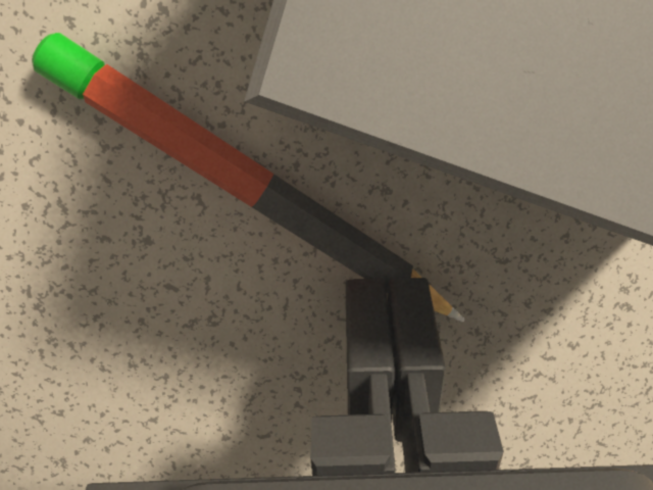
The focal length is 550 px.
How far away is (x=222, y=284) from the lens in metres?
0.143

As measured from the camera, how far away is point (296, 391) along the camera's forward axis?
0.506 feet

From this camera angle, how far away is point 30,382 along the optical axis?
0.149 m

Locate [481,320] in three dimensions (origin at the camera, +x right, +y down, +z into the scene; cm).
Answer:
(4.3, 2.1, 14.9)

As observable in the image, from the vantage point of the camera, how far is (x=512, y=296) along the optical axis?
14.8 centimetres

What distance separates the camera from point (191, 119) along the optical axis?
12.4 cm

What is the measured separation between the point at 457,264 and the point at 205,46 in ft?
0.267

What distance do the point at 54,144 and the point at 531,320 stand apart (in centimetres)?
12.9

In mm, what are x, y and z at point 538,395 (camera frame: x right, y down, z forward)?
(63, 45, 159)

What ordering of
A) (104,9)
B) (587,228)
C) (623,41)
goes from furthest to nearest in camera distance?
(587,228) > (104,9) > (623,41)

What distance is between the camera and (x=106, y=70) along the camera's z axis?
0.118 meters

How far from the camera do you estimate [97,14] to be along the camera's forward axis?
12.1 cm

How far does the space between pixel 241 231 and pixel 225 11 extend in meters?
0.050

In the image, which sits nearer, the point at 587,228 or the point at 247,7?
the point at 247,7

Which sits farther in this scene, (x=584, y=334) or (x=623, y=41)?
(x=584, y=334)

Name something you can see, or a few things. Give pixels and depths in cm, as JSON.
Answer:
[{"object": "block", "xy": [568, 108], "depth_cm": 5.7}, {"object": "pencil", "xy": [217, 161], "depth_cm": 12.3}]

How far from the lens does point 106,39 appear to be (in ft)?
0.402

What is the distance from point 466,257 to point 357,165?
3.8cm
